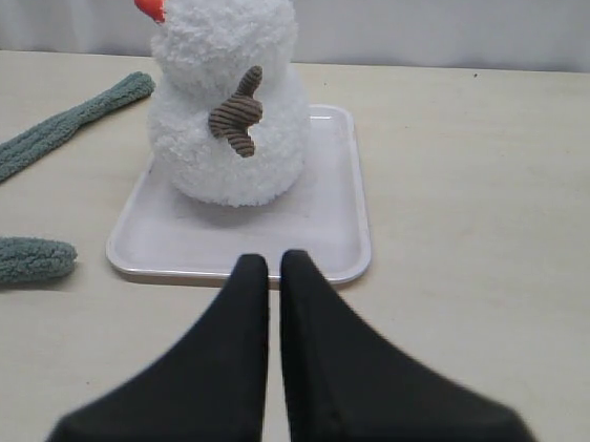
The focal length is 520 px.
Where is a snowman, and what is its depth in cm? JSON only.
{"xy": [229, 111], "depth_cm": 33.7}
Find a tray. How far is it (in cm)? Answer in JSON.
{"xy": [168, 234], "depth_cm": 41.2}
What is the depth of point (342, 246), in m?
0.395
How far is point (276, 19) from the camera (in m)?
0.350
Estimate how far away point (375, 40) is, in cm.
66.8
